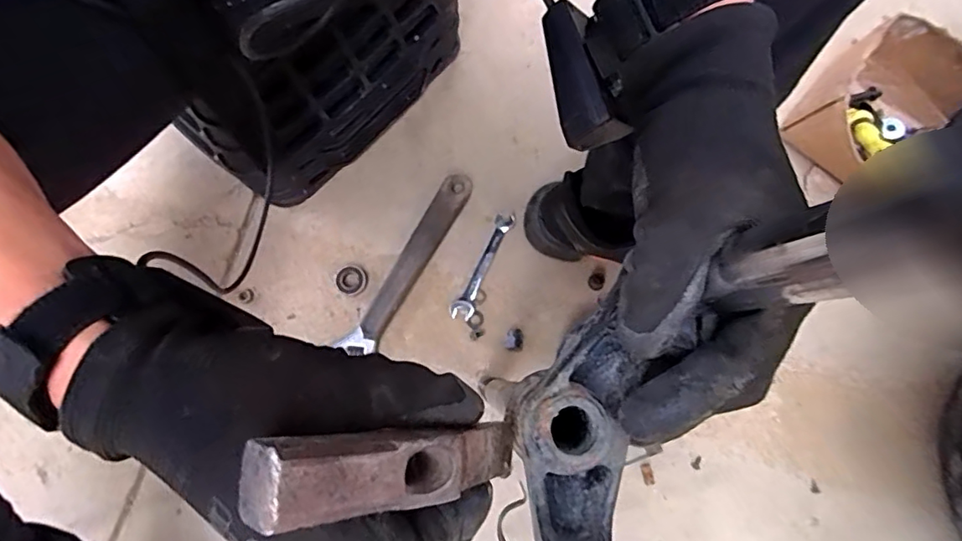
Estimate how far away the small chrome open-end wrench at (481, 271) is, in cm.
59.9
